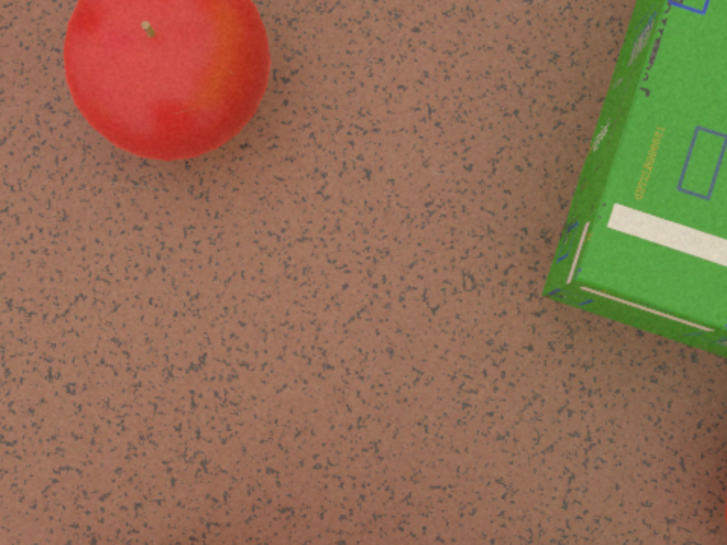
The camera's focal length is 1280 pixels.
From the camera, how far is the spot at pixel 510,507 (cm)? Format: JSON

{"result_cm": 45.5}

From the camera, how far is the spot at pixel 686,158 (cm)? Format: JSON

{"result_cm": 38.1}

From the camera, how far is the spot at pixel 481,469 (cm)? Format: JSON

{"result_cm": 45.6}

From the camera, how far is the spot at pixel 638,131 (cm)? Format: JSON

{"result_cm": 38.1}

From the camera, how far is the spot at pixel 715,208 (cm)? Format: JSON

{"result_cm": 37.9}

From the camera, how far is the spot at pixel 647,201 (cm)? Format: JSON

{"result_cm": 38.0}

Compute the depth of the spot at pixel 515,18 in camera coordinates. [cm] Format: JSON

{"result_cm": 46.8}

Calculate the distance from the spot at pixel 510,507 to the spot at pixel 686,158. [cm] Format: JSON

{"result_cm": 14.6}

